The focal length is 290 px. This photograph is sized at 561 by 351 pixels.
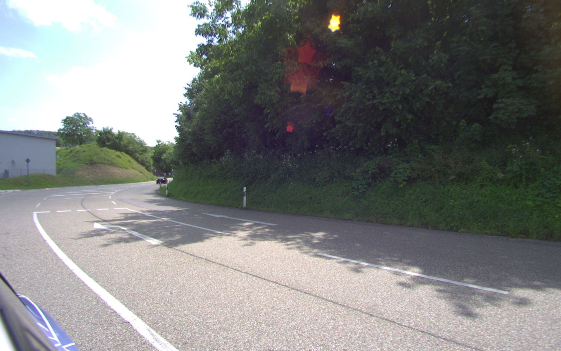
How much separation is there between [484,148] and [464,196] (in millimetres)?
2728

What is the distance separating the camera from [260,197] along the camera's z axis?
1544 centimetres

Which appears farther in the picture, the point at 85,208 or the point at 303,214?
the point at 85,208

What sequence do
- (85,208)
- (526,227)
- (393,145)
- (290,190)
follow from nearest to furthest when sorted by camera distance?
(526,227), (393,145), (290,190), (85,208)

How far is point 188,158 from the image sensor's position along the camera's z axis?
29.4 meters

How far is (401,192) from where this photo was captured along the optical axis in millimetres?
10556

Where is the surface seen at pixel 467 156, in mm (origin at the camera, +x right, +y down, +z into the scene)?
(6619, -608, 10085)

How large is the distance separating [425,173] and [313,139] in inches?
264

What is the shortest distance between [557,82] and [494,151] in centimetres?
250

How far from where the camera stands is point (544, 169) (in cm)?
844

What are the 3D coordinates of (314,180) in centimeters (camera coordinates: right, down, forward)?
(185, 30, 1410)

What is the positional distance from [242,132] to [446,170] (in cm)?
1366

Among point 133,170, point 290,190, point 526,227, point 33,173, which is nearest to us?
point 526,227

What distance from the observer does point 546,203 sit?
7.76m

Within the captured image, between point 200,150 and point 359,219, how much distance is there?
60.0 feet

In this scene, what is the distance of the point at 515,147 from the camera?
9.32m

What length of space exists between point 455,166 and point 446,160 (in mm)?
455

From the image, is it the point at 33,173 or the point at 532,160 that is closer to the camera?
the point at 532,160

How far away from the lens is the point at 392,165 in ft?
38.1

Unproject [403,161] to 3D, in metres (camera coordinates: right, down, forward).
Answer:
(5.11, -0.50, 11.66)

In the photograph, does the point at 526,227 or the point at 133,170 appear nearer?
the point at 526,227

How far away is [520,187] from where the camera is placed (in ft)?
28.0

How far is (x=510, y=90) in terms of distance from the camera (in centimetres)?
961
